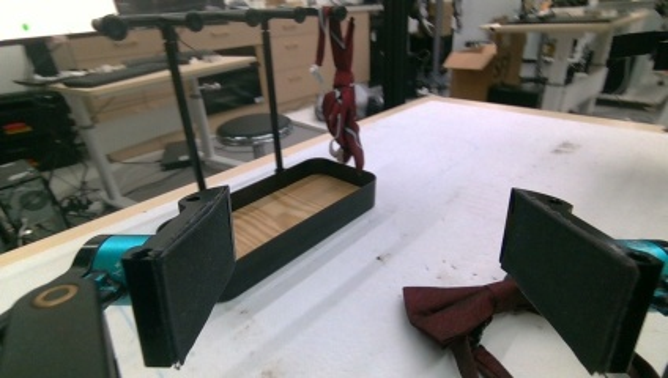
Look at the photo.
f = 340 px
what depth is the black tray @ (347, 205) at
No need to be exact. Spell it out.
Thirty-two centimetres.
Work out how far the spot at pixel (73, 71) is from the camera's viewpoint. No need to be exact. Spell it out.
One hundred thirty-seven centimetres.
Is it the case that the spot at pixel (350, 98) is closer to the camera than the spot at pixel (441, 123)? Write 1 for yes and 0 for no.
1
Is the spot at pixel (295, 238) at a shallower depth than the spot at pixel (361, 208)? Write 1 for yes and 0 for no.
1
How far is the spot at pixel (599, 65) from where the picture was taken? No need to be exact. Spell it out.
Two hundred thirty-one centimetres.
